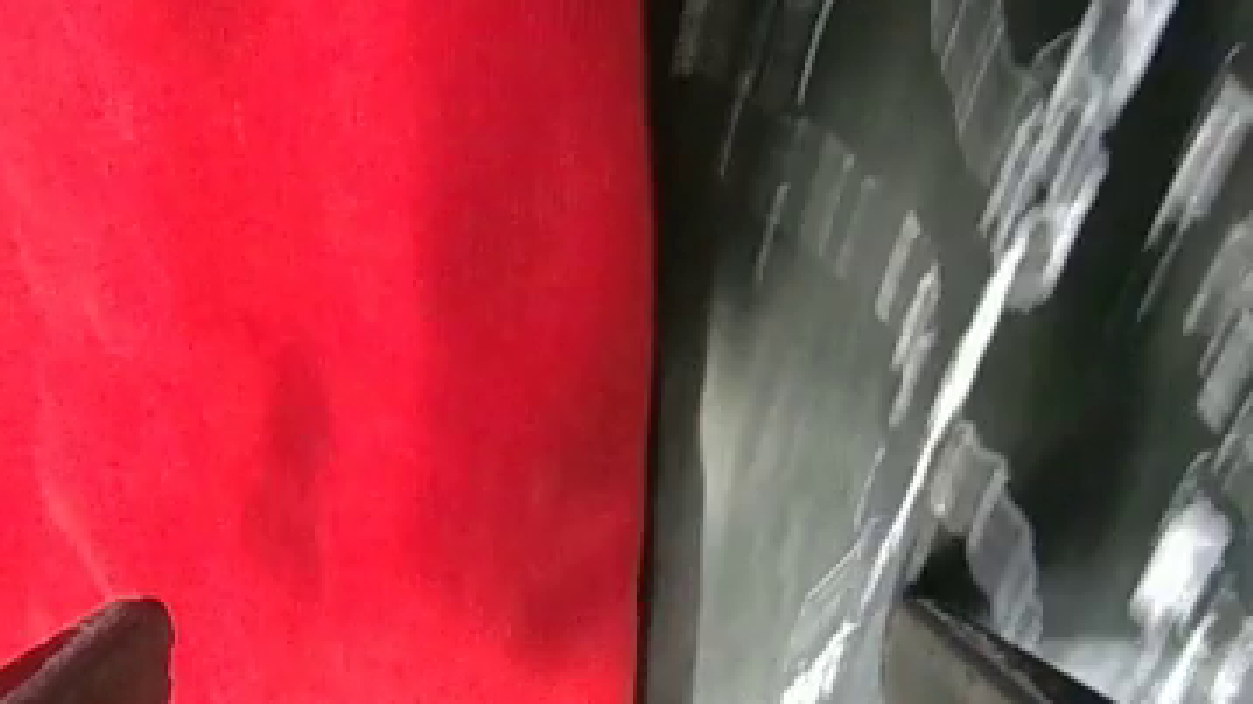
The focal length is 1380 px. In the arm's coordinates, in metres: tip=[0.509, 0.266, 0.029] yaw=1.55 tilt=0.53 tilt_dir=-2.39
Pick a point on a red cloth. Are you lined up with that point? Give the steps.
Red cloth: at (22, 57)
Spot straight below the gripper: (551, 587)
Error right in the image ≈ -0.058 m
Error up in the image ≈ 0.056 m
Image right, in the arm's axes = (cos(yaw), sin(yaw)) = (cos(1.55), sin(1.55)) = (0.021, 1.000)
Image up, in the arm's axes = (-sin(yaw), cos(yaw)) = (-1.000, 0.021)
Move = error right · image right + error up · image up = -0.058 · (0.021, 1.000) + 0.056 · (-1.000, 0.021) = (-0.057, -0.057) m
Target = tip + move = (0.509, 0.266) + (-0.057, -0.057) = (0.452, 0.209) m
Distance to move = √((-0.057)² + (-0.057)²) = 0.081 m
Lined up (within 0.02 m)? 0.081 ≥ 0.02, so no
